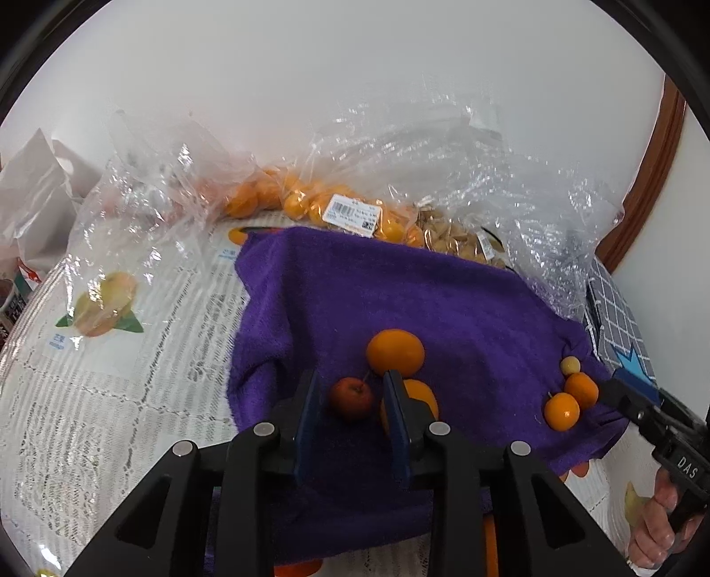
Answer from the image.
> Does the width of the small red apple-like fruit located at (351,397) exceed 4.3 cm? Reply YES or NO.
NO
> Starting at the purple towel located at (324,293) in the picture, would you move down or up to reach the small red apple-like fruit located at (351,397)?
down
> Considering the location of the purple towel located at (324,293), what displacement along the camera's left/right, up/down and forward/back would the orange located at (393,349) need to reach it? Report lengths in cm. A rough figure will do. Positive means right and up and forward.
(-5, 3, 5)
